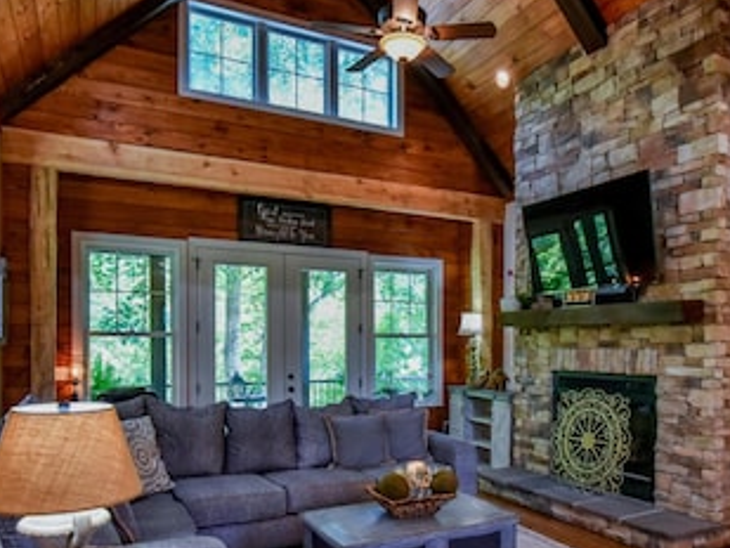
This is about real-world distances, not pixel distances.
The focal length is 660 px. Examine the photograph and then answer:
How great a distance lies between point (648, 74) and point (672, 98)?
0.32 meters

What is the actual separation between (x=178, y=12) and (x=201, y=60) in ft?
1.34

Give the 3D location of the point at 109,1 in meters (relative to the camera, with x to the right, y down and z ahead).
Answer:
(-1.87, -1.99, 5.40)

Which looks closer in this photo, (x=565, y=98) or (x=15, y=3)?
(x=15, y=3)

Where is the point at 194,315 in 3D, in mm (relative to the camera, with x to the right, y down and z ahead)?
(-1544, 414, 6246)

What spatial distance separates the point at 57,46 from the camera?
5445 mm

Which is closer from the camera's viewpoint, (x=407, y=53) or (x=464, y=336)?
(x=407, y=53)

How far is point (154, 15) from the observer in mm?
6080

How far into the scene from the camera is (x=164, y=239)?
6232 millimetres

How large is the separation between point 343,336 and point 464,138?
258 cm

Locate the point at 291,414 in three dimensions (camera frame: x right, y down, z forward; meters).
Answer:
(-0.51, 1.02, 4.67)

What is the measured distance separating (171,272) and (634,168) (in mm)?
4075

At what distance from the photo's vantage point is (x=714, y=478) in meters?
4.05

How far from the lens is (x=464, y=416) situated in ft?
22.8

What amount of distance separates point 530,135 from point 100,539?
4969mm

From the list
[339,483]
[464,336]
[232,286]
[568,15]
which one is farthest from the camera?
[464,336]

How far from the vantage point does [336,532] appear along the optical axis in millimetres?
3045

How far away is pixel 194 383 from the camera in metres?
6.17

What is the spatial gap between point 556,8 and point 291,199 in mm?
2920

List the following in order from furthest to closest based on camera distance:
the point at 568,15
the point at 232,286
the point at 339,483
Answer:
1. the point at 232,286
2. the point at 568,15
3. the point at 339,483

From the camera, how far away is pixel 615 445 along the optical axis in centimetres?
483

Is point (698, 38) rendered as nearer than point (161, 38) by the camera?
Yes

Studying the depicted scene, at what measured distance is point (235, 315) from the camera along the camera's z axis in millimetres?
6434
